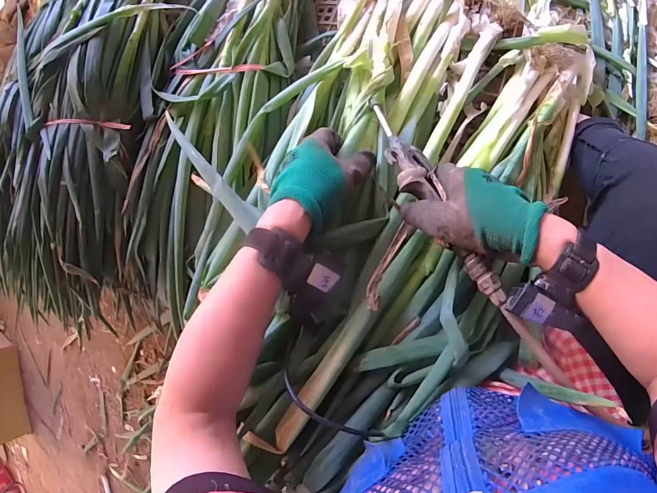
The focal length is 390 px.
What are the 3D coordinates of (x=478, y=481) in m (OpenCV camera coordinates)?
(0.086, 0.147, 0.194)

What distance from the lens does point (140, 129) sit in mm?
621

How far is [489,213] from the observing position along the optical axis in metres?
0.313

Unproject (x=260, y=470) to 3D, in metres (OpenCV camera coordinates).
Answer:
(-0.083, 0.231, 0.356)

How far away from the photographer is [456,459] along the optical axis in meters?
0.218

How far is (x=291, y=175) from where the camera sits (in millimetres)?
375

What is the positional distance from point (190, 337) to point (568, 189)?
578 mm

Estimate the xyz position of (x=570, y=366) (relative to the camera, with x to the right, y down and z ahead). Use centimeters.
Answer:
(26.8, 13.6, 35.7)

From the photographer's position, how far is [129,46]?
0.562 metres

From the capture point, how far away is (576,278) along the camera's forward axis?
0.271m

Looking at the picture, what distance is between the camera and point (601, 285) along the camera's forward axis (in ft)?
0.859

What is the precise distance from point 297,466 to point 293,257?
0.210 meters

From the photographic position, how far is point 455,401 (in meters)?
0.325

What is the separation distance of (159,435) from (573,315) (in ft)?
1.228

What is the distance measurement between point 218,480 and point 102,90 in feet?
2.042

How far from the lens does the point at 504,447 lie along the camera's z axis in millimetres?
221
